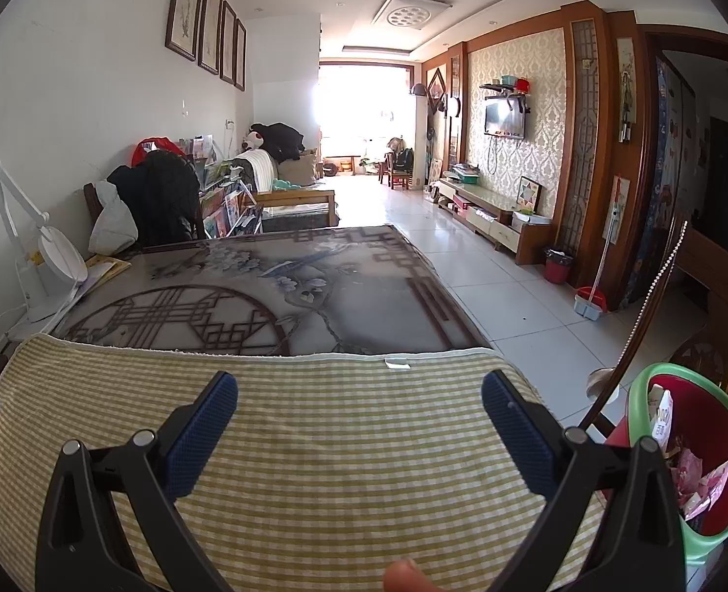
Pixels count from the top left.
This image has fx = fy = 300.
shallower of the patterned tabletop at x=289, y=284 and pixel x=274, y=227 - The patterned tabletop at x=289, y=284
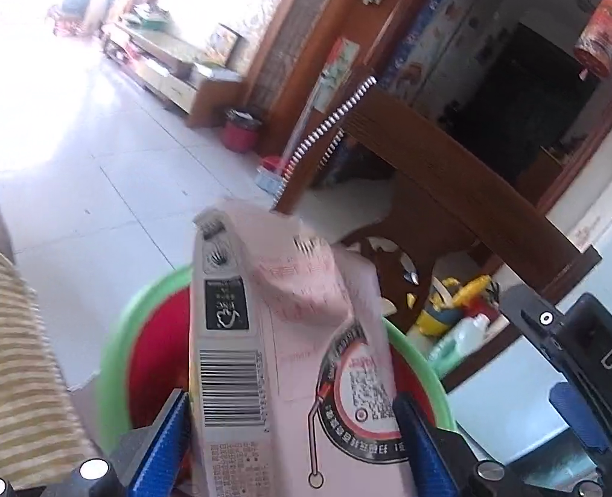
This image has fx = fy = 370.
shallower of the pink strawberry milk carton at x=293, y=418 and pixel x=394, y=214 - The pink strawberry milk carton at x=293, y=418
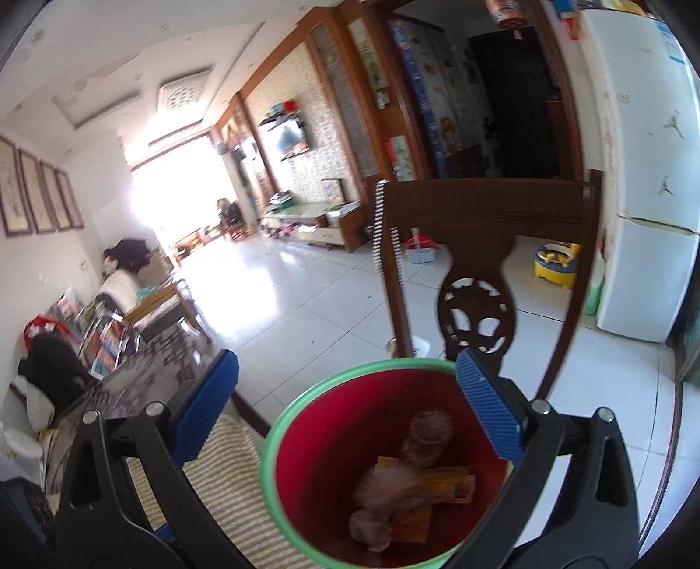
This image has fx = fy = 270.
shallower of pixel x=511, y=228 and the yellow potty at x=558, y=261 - Pixel x=511, y=228
